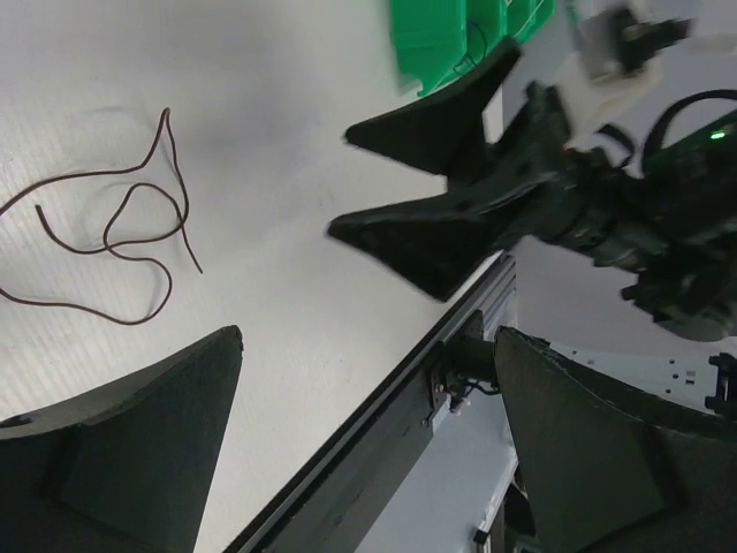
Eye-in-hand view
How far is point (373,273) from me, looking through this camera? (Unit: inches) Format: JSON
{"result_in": 19.4}
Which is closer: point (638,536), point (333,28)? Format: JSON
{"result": "point (638,536)"}
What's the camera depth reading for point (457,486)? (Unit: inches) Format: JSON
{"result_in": 31.3}
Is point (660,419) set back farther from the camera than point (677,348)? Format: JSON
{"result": false}
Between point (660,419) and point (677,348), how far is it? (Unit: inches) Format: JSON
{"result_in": 36.1}
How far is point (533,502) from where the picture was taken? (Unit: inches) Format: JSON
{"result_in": 4.4}
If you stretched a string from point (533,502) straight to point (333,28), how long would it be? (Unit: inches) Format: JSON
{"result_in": 15.7}
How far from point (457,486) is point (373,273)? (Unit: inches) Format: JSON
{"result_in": 19.8}
